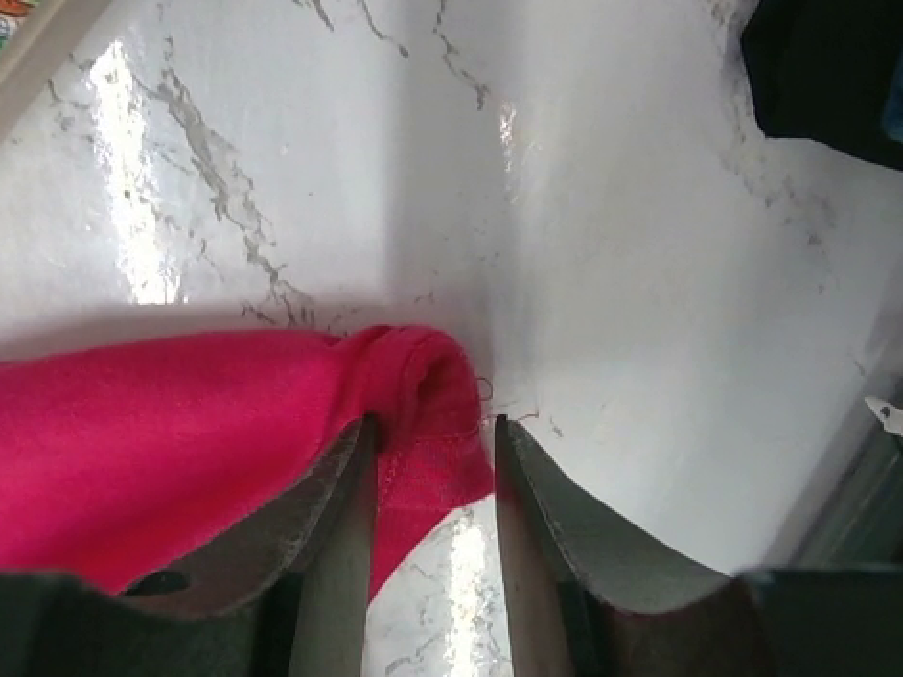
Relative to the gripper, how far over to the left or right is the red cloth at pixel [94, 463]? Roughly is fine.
7 cm to the left
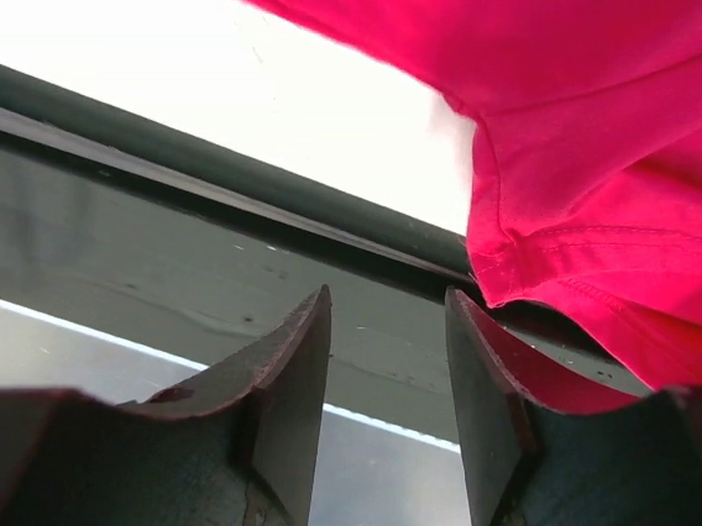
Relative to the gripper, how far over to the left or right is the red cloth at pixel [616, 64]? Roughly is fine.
6 cm to the right
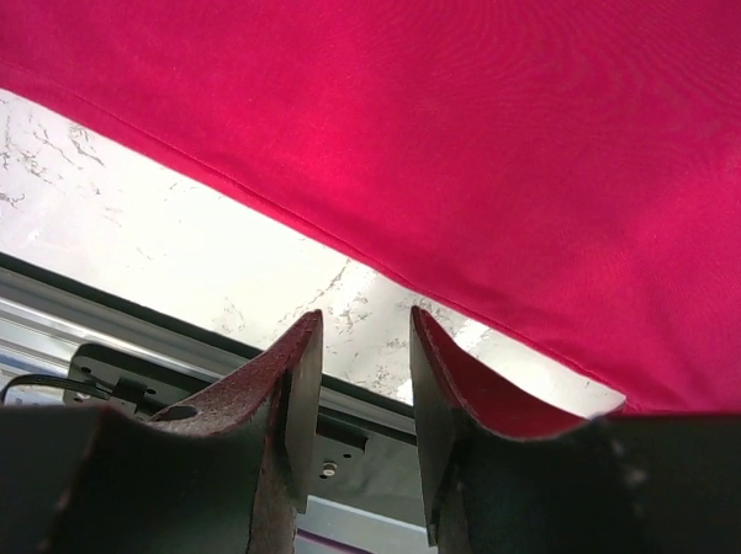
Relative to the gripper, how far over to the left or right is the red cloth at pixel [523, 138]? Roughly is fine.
6 cm to the right
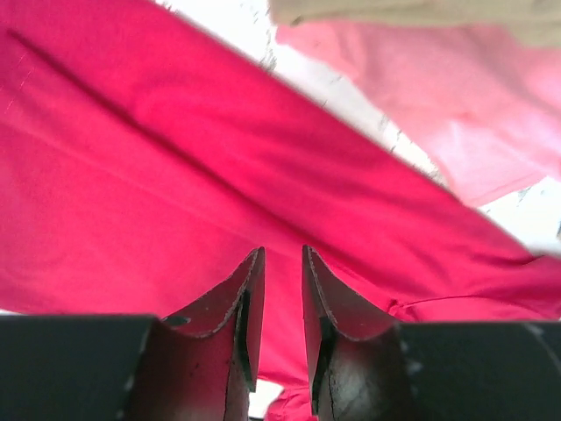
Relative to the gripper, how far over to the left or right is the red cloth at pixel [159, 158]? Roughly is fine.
9 cm to the left
